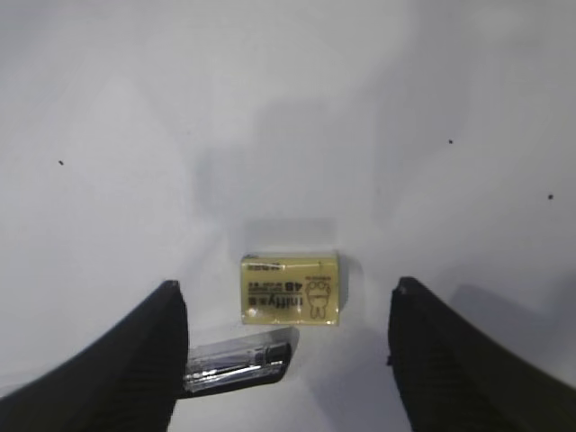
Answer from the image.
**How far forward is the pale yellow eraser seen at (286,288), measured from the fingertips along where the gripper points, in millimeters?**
17 mm ahead.

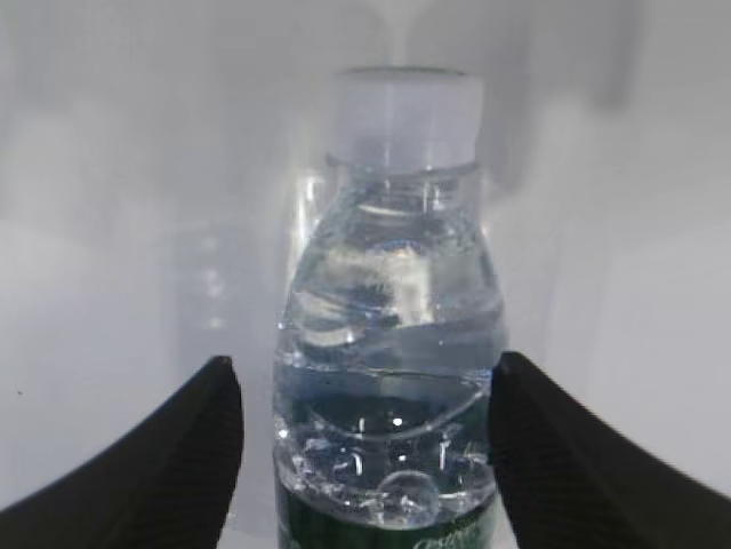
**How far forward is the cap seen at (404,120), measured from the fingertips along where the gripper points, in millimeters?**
43 mm ahead.

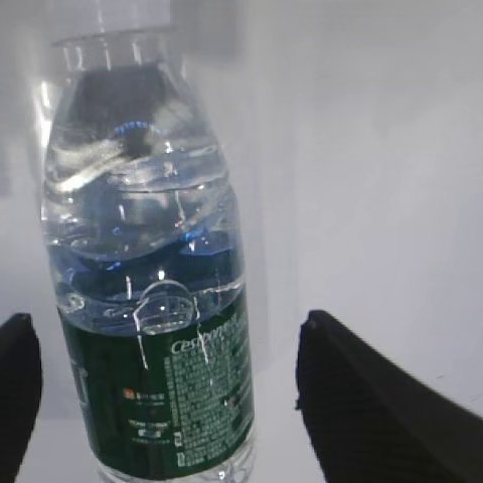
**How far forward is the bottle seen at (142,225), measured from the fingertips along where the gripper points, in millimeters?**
19 mm ahead.

